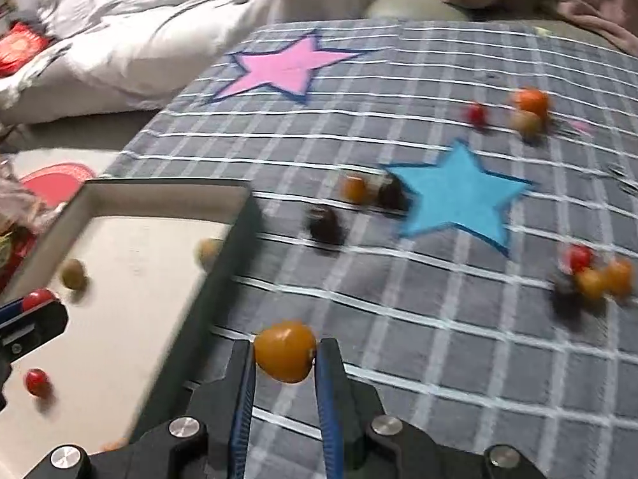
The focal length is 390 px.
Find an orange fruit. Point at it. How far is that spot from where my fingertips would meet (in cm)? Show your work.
Where the fingertips would meet: at (285, 362), depth ≈ 12.9 cm
Orange fruit: at (286, 351), depth ≈ 11.8 cm
Forward = object depth - fingertip depth = 11.8 - 12.9 = -1.1 cm
Right of the fingertips ≈ 0.0 cm
Down from the fingertips ≈ -0.7 cm
Total distance = √(forward² + right² + down²) = √((-1.1)² + 0.0² + (-0.7)²) = 1.3 cm
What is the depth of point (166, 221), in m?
0.348
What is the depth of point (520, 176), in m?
0.279
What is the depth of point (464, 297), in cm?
23.2
